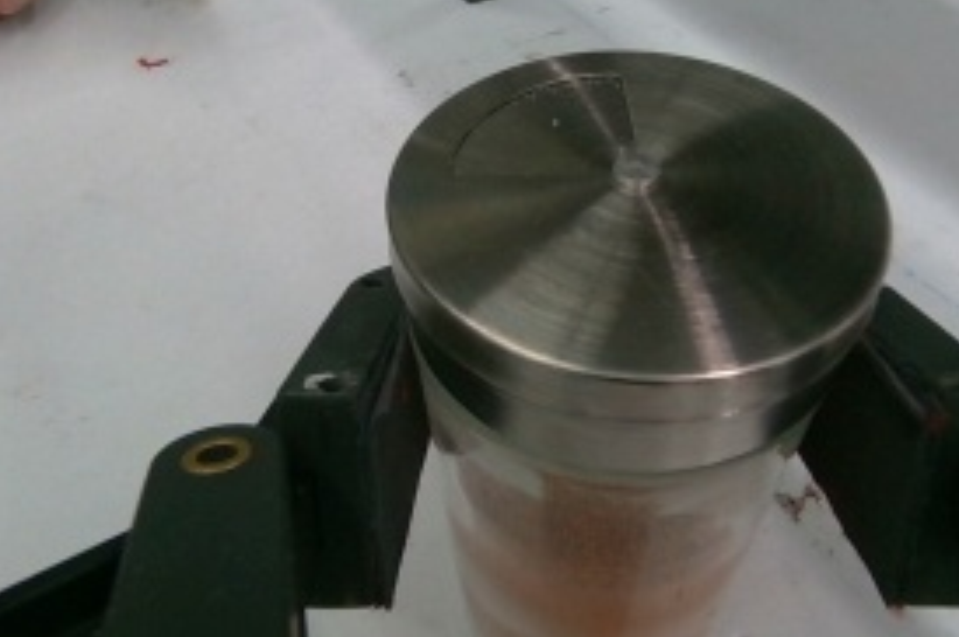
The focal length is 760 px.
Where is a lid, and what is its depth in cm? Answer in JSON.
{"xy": [638, 215], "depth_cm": 6.1}
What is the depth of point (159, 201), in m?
0.226
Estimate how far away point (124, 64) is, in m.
0.279
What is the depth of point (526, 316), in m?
0.054
